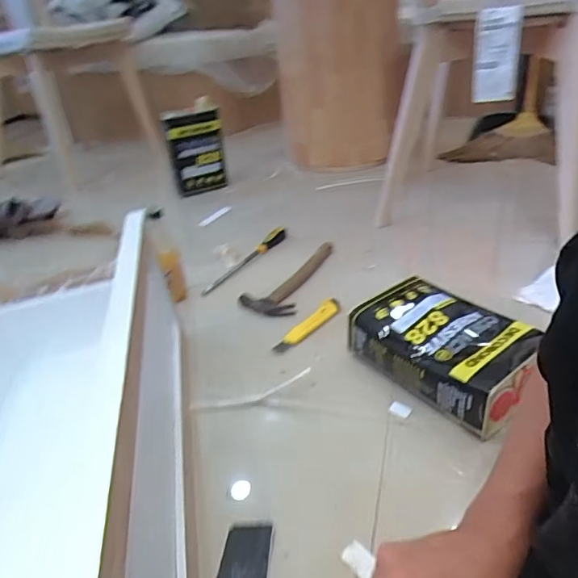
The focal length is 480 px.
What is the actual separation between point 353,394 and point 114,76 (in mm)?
1948

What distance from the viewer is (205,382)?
74.5 centimetres

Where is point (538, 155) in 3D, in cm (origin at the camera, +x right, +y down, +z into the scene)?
(78.8, -42.1, 150.7)

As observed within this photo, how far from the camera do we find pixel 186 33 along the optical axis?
77.21 inches

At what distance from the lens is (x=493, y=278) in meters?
1.401

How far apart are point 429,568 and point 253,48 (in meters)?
2.140

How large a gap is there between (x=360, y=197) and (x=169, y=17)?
4.040ft

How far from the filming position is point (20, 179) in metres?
1.940

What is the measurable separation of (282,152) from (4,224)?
91.9 centimetres

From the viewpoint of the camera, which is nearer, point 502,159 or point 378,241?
point 378,241

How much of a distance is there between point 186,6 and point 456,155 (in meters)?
1.266

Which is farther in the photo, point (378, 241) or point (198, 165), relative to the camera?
point (198, 165)

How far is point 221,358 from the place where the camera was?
0.799 meters

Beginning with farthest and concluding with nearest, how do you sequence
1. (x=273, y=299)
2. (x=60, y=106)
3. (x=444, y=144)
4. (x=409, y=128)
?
(x=60, y=106) > (x=444, y=144) > (x=409, y=128) > (x=273, y=299)

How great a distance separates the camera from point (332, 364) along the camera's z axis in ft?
2.486

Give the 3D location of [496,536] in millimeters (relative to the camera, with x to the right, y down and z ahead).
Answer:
(142, 169, 325)

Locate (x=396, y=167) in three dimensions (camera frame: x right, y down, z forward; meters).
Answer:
(0.307, -0.346, 1.362)

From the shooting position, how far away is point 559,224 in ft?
4.674

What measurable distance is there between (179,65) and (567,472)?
2.199 meters

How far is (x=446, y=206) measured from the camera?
4.736 ft

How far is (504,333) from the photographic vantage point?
658mm

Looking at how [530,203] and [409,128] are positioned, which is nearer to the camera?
[409,128]

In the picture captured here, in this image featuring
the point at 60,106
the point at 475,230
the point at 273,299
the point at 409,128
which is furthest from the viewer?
the point at 60,106
